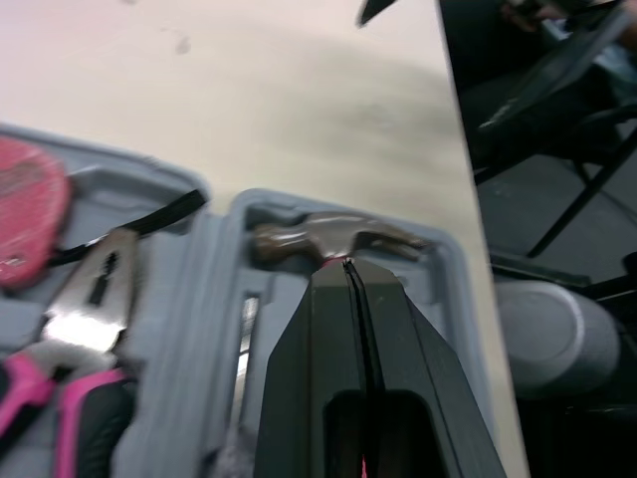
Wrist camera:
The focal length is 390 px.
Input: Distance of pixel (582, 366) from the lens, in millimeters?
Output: 282 millimeters.
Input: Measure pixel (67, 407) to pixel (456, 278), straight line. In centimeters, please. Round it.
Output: 17 centimeters.
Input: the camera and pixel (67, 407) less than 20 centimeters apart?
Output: Yep.
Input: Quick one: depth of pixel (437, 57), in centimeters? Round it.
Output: 31 centimeters.
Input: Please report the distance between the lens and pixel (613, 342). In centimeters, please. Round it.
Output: 30 centimeters.
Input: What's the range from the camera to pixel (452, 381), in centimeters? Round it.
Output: 6 centimeters.
